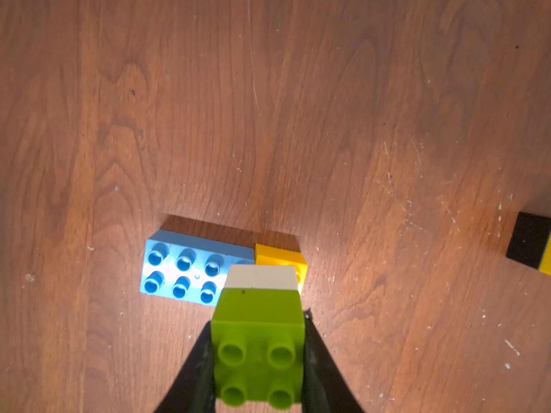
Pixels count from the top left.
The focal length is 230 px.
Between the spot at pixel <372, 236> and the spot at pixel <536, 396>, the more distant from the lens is the spot at pixel <536, 396>.
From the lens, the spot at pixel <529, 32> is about 15 cm away.
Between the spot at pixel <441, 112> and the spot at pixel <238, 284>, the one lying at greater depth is the spot at pixel <441, 112>.
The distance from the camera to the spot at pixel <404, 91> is 15 cm.
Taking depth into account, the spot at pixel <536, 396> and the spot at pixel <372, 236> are 20 cm apart.
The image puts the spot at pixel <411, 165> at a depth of 16 cm.
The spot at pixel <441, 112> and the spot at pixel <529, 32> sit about 7 cm from each other.
